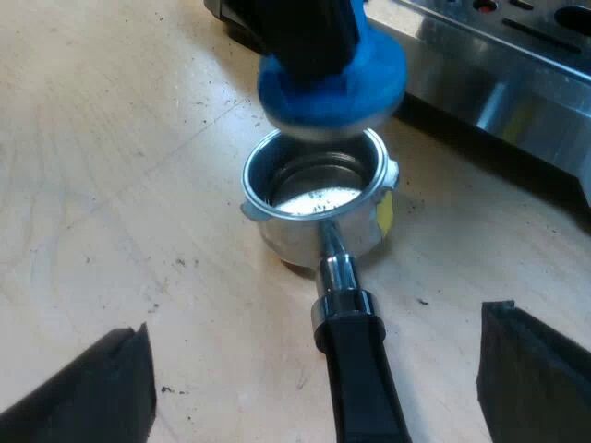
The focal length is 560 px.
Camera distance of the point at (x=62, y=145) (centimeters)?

Approximately 29.8 centimeters.

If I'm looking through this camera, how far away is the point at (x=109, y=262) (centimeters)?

Somewhere near 25.1 centimeters.

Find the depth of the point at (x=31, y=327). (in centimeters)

23.3 centimeters.

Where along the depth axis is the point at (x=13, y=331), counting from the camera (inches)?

9.1 inches.

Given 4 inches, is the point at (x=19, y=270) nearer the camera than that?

no

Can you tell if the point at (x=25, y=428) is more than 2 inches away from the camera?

yes

